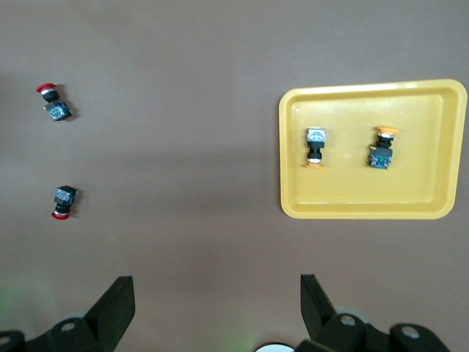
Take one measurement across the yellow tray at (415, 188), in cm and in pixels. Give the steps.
True size ~ 26.1 cm
Opposite edges: (373, 84), (373, 218)
Apparent size = 218 - 84 = 134 px
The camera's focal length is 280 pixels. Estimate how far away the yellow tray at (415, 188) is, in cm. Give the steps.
Depth = focal length * true size / apparent size = 280 * 26.1 / 134 = 54.5 cm
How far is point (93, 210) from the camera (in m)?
0.705
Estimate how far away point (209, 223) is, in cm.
66.4
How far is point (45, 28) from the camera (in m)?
0.623
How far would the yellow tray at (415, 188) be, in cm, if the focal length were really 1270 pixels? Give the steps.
Depth = focal length * true size / apparent size = 1270 * 26.1 / 134 = 247.4 cm
